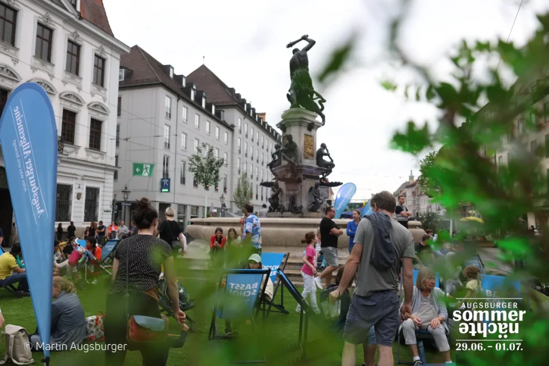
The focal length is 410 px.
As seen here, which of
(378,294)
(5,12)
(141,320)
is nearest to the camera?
(141,320)

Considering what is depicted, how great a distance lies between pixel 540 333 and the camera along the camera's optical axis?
0.79 metres

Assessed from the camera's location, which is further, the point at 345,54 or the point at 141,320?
the point at 141,320

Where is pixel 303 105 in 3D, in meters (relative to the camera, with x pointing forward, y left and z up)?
(0.79, -0.05, 0.15)

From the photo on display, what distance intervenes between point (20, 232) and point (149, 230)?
1854mm

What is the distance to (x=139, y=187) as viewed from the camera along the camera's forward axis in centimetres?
3675

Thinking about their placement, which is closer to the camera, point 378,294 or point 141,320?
point 141,320

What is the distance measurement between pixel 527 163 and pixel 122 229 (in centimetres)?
1923

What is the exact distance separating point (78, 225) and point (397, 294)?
23.8 meters

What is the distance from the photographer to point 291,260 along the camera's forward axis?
11.2m

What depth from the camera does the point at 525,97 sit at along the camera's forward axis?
2.51 ft

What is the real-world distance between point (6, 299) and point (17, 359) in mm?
4173

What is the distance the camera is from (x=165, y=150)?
38500 millimetres

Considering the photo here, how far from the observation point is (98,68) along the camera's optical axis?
26.5m

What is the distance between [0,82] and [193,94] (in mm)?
25723

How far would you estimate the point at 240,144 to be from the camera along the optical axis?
181ft

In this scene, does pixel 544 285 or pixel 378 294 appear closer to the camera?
pixel 544 285

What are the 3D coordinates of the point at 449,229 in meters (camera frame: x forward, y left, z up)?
(0.95, -0.40, -0.11)

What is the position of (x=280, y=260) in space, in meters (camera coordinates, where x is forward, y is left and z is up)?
(6.55, -0.09, -1.23)

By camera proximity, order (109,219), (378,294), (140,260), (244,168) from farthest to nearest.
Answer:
1. (244,168)
2. (109,219)
3. (378,294)
4. (140,260)

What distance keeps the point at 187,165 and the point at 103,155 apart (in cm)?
1520

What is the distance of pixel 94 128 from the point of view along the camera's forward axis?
86.3 feet

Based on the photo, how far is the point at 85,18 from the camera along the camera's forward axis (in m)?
25.3
